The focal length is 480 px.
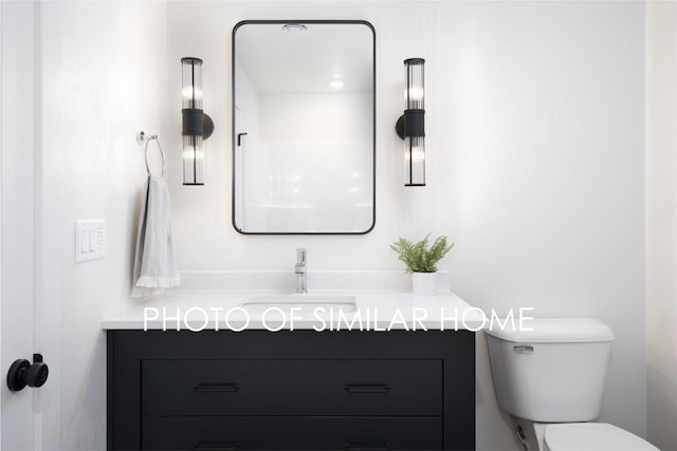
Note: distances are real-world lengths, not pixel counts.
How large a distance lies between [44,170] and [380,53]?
1409mm

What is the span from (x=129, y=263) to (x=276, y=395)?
28.3 inches

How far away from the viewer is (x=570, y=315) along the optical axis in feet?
6.76

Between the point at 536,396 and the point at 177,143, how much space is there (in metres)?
1.76

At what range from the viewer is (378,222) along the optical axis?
81.8 inches

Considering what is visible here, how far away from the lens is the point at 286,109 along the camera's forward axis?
6.73 ft

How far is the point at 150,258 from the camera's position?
1.73 metres

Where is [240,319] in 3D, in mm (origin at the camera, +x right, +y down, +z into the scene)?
(-297, 286, 1471)

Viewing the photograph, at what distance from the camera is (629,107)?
6.71 feet

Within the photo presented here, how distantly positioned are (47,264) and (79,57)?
601 millimetres

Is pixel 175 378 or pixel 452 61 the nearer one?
pixel 175 378

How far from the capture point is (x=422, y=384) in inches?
58.9

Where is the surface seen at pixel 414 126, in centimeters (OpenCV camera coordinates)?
(30, -40, 195)

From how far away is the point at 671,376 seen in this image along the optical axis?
75.3 inches

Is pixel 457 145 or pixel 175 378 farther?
pixel 457 145

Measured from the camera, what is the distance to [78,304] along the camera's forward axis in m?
1.36

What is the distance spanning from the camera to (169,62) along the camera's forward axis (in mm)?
2086

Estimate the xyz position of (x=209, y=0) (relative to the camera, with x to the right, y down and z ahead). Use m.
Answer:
(-0.55, -0.97, 2.08)

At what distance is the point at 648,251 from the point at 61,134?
2.19m

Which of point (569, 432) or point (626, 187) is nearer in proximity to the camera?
point (569, 432)

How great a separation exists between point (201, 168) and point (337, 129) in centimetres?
59
